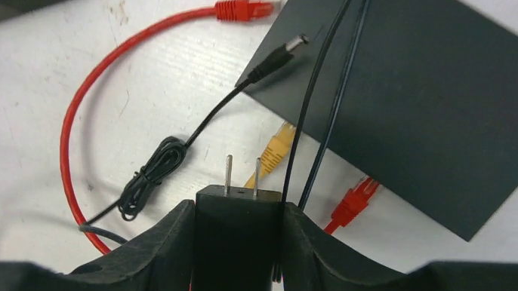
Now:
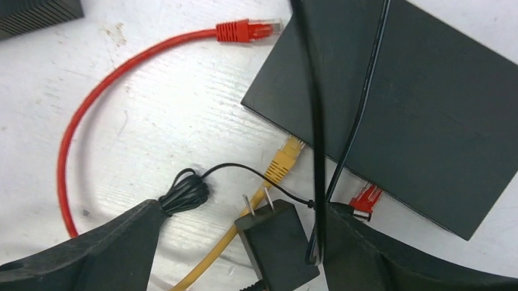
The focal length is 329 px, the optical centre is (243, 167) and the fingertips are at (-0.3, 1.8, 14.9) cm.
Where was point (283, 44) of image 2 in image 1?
[281, 23]
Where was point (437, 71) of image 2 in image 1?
[447, 56]
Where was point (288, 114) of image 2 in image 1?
[283, 100]
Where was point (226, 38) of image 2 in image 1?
[226, 16]
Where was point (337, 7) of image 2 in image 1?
out of view
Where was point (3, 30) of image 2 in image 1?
[13, 7]
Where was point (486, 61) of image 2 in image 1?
[506, 47]
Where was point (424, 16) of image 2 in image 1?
out of view
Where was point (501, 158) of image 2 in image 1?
[514, 157]
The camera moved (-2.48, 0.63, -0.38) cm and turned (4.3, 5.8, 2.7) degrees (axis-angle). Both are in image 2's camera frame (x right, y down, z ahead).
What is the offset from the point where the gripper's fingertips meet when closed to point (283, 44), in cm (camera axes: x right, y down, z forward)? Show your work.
In image 1: (281, 23)
Lens distortion: small
With the camera's turn undone = (281, 23) rotated by (-4.3, -5.8, -2.7) degrees = (241, 51)
Shift in x = 241 - 283 = -42 px
Pixels from centre = 241 - 243 = -2 px
Depth = (focal length × move right - pixels from centre × move ahead) / shift = (329 × (-2.48) - (-2) × (-0.38)) / (-42) = (-815.92 - 0.76) / (-42) = -816.68 / (-42) = 19.4 cm
Right of the camera = (x - centre x) × depth / focal length = (283 - 243) × 19.4 / 329 = 2.4 cm
Down from the camera = (y - centre y) × depth / focal length = (44 - 167) × 19.4 / 329 = -7.3 cm
Offset = (right, down, depth) - fingertips = (2.4, -7.3, 19.4) - (-0.3, 1.8, 14.9) = (2.7, -9.1, 4.5) cm
Between the fingers? no
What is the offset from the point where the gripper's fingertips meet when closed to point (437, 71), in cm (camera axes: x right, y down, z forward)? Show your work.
In image 1: (447, 56)
Lens distortion: small
With the camera's turn undone = (447, 56) rotated by (-4.3, -5.8, -2.7) degrees = (395, 80)
Shift in x = 395 - 437 = -42 px
Pixels from centre = 395 - 243 = 152 px
Depth = (focal length × move right - pixels from centre × move ahead) / shift = (329 × (-2.48) - 152 × (-0.38)) / (-42) = (-815.92 - (-57.76)) / (-42) = -758.16 / (-42) = 18.1 cm
Right of the camera ≈ 10.9 cm
Down from the camera ≈ -5.4 cm
Offset = (right, down, depth) - fingertips = (10.9, -5.4, 18.1) - (-0.3, 1.8, 14.9) = (11.2, -7.2, 3.2) cm
Between the fingers? no
